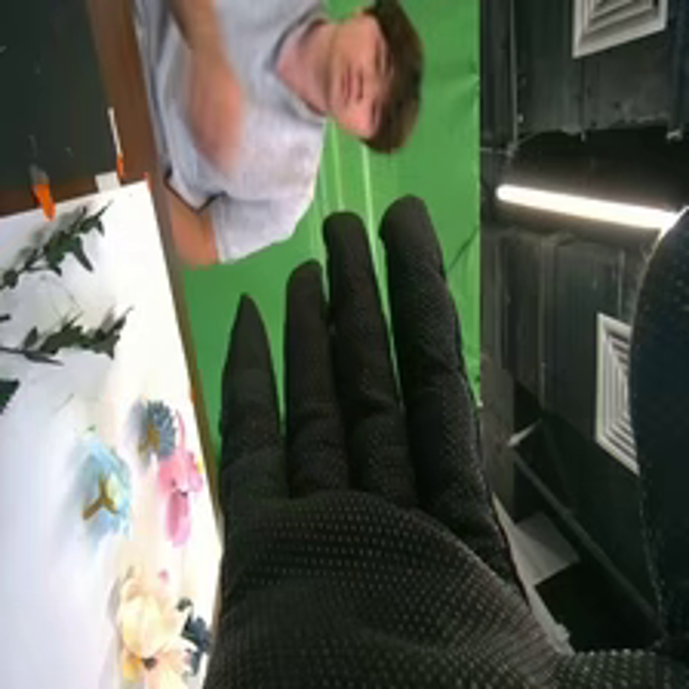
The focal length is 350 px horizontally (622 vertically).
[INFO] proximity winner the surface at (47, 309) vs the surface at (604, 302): the surface at (47, 309)
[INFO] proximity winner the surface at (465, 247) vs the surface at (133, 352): the surface at (133, 352)
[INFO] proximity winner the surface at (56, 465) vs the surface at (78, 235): the surface at (56, 465)
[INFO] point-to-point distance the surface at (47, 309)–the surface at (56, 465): 5.0 centimetres
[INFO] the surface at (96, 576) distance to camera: 20.8 centimetres
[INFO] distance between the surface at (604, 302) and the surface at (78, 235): 224.5 centimetres
